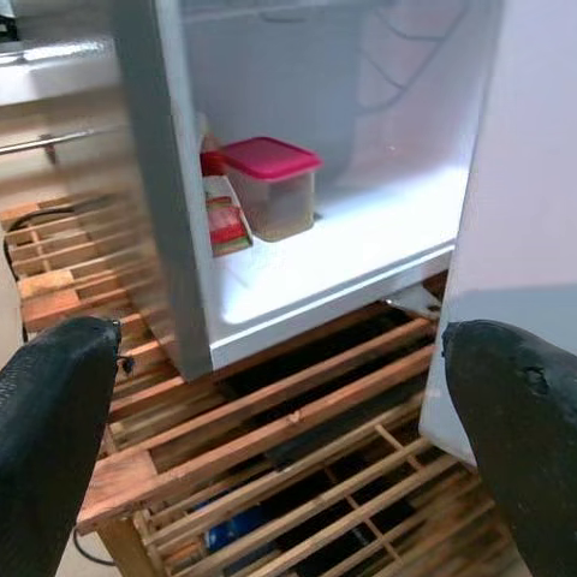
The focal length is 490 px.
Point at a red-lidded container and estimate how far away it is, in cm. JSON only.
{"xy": [269, 171], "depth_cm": 41.4}
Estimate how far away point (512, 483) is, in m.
0.080
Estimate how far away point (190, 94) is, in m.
0.273
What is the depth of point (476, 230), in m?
0.218
